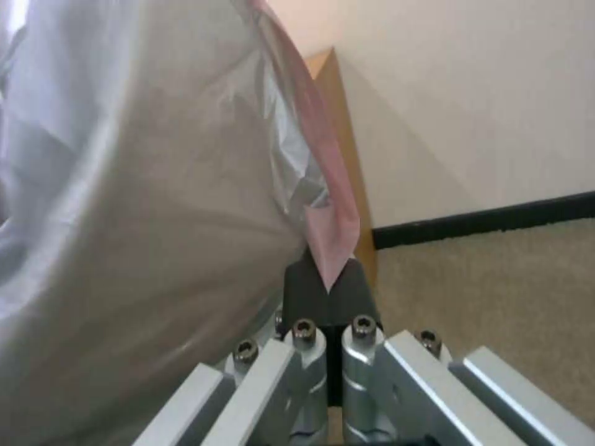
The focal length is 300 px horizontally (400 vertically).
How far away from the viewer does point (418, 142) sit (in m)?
0.724

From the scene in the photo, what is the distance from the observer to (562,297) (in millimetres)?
594

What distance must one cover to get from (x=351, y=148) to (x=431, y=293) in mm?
324

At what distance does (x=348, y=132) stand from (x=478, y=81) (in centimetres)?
28.5

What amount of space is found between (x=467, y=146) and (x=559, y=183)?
0.215m

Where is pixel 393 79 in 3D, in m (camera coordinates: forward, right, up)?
(0.681, 0.217, 0.249)

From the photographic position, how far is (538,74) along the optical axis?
23.83 inches

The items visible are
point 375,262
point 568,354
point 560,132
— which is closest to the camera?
point 568,354

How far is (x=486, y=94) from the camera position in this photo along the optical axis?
2.112 ft

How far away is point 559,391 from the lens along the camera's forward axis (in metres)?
0.498

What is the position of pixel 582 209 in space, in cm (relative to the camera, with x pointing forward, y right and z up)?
(67.9, 65.0, 2.8)

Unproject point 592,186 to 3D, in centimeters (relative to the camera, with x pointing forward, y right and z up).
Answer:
(66.2, 65.6, 6.6)

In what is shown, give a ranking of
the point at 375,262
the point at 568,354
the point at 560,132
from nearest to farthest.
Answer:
the point at 568,354 < the point at 560,132 < the point at 375,262

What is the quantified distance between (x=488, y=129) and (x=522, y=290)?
27.3 cm

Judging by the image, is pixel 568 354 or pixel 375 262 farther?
pixel 375 262

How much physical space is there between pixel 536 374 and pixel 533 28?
48.8 centimetres

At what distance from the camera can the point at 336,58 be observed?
2.273ft

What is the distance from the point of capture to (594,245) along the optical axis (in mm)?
636

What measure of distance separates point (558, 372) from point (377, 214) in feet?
1.473

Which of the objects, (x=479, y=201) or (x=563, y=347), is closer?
(x=563, y=347)

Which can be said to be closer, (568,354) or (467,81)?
(568,354)

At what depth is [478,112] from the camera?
2.172 ft

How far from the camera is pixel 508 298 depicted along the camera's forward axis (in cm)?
63.4
